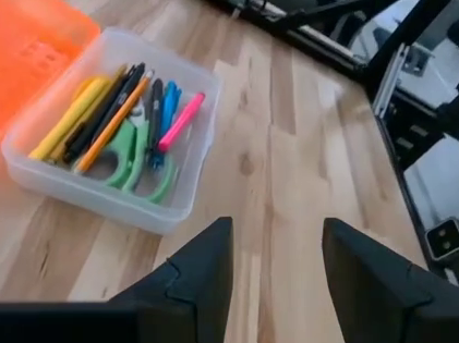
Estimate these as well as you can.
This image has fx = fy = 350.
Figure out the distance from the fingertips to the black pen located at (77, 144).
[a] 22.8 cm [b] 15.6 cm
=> a
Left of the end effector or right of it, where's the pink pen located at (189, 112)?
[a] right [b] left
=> b
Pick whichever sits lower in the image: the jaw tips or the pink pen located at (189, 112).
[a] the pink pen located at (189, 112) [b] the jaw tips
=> b
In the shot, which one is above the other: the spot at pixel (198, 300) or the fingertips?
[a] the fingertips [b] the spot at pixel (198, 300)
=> a
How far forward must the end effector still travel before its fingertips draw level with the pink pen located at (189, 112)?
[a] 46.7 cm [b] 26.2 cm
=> b
